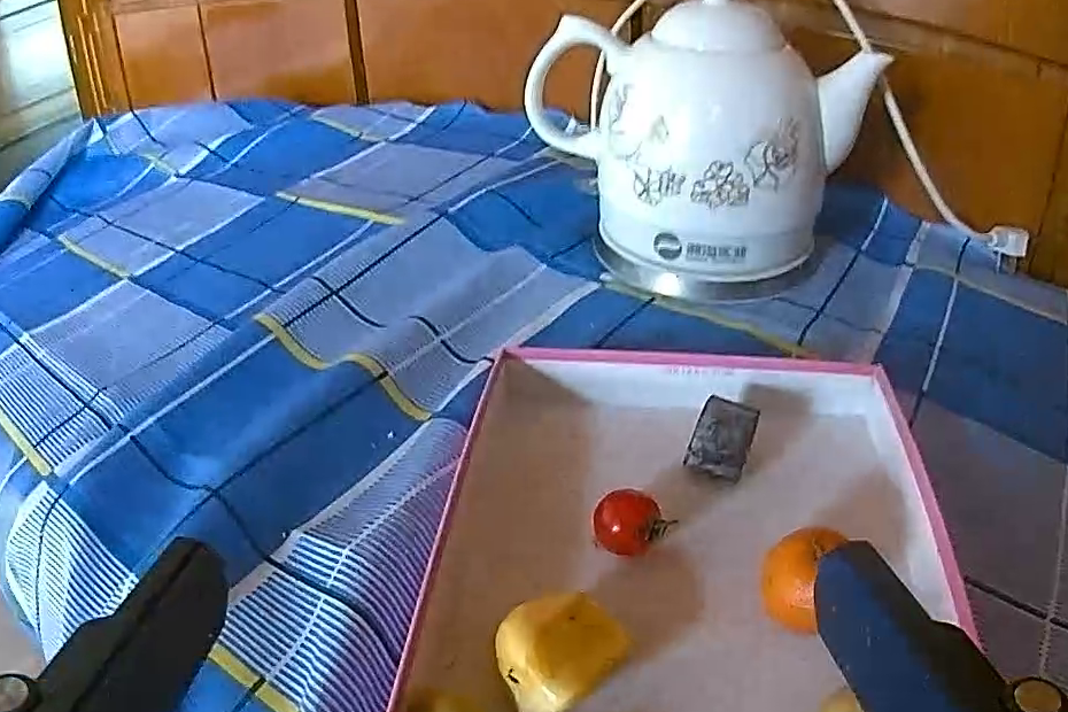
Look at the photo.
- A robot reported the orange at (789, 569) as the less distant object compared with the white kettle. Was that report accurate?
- Yes
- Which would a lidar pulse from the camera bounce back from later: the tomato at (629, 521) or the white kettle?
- The white kettle
